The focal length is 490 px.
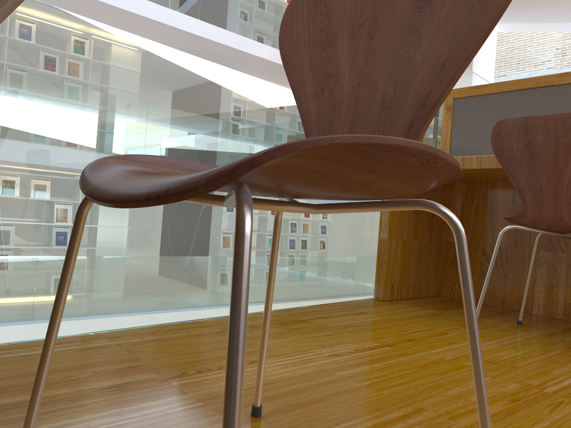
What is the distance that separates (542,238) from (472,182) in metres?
0.40

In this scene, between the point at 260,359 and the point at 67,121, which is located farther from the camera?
the point at 67,121

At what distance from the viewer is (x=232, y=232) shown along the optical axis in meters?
1.55

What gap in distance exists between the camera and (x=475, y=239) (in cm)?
228

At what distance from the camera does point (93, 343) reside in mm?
1159

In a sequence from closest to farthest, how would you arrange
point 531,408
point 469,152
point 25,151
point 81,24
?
point 531,408 < point 25,151 < point 81,24 < point 469,152

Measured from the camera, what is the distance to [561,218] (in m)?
1.43

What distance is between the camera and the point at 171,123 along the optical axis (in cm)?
137

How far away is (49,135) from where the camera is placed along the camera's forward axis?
113cm

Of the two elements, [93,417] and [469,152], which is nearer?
[93,417]

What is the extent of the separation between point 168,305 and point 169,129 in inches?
19.4

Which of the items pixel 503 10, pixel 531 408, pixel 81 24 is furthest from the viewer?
pixel 81 24

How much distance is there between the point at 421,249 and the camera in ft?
7.46

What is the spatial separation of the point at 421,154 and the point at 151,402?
0.66 meters

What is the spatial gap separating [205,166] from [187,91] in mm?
773

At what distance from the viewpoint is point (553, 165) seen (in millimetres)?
1428

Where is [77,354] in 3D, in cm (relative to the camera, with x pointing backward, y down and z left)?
(-106, 30, 45)

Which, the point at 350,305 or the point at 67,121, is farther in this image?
the point at 350,305

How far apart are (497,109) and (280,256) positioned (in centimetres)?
131

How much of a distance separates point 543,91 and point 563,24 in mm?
8339

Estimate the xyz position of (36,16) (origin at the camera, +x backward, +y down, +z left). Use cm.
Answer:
(-110, -44, 55)

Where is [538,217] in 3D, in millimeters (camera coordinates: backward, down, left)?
(-1481, 11, -759)

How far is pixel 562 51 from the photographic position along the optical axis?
8.89m
